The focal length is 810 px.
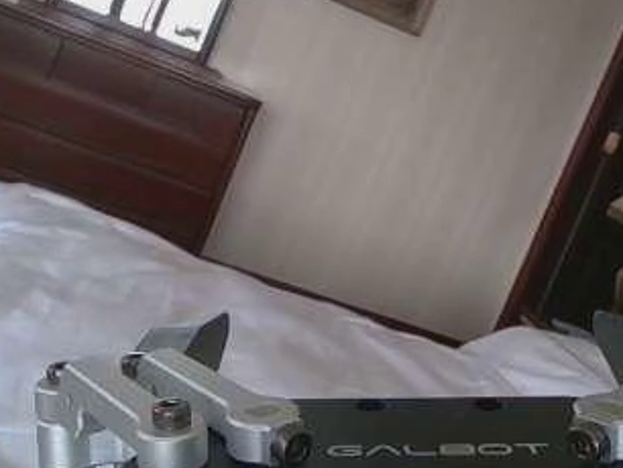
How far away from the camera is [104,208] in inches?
121.06

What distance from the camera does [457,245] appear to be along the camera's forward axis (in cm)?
385.5

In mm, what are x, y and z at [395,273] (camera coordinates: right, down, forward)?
(405, 183, 3841)

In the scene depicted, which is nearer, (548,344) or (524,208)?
(548,344)

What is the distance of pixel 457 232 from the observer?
3838 millimetres

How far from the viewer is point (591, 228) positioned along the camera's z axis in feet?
12.295

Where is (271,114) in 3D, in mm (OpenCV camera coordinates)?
(-173, -531, 3556)

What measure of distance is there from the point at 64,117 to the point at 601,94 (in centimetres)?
241.3

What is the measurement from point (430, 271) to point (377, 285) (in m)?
0.266

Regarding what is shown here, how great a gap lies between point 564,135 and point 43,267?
3024 millimetres

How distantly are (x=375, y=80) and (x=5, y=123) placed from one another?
1561 millimetres

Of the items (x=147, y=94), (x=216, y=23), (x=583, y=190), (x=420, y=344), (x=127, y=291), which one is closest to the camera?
(x=127, y=291)

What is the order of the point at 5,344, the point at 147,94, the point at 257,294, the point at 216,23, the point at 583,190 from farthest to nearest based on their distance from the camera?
the point at 583,190
the point at 216,23
the point at 147,94
the point at 257,294
the point at 5,344

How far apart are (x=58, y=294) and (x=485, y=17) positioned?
9.319 feet

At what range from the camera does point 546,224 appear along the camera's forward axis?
150.55 inches

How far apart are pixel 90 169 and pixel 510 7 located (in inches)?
78.48

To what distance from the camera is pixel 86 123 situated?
298.3 centimetres

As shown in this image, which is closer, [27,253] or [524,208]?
[27,253]

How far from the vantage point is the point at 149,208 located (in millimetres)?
3104

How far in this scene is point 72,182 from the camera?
9.936ft

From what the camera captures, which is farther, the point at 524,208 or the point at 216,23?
the point at 524,208

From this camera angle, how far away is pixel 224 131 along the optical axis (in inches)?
121.29

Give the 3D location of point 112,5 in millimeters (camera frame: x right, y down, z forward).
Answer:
(-812, -941, 3275)
